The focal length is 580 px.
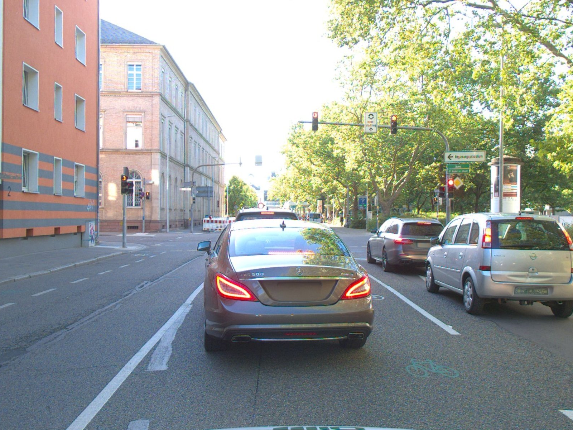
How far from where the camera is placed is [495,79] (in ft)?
70.7

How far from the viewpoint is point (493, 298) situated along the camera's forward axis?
380 inches

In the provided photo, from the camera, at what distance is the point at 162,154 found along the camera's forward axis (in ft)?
148

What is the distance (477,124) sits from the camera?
45935 millimetres

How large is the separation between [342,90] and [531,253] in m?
39.6

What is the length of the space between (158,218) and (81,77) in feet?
66.1

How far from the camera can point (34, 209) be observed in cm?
2013

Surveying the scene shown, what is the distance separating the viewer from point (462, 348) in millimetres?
6841

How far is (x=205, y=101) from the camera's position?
65098mm

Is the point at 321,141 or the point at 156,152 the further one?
the point at 321,141

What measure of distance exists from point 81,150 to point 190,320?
18471 mm

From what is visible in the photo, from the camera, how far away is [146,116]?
44.2m

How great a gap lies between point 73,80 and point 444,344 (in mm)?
21171

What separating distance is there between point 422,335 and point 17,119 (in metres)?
16.0

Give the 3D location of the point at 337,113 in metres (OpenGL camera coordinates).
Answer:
(4.33, 8.14, -48.54)

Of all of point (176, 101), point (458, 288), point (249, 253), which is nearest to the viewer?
point (249, 253)

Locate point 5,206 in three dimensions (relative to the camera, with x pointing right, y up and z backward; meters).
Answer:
(-8.72, 0.26, -17.95)

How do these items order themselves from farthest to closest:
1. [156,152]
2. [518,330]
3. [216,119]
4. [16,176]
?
[216,119] > [156,152] > [16,176] > [518,330]

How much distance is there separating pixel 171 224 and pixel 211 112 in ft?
85.8

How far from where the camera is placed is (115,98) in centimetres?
4412

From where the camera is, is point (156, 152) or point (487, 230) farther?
point (156, 152)

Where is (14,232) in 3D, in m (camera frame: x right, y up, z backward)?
(-8.72, -0.52, -18.57)

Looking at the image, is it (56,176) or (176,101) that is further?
(176,101)
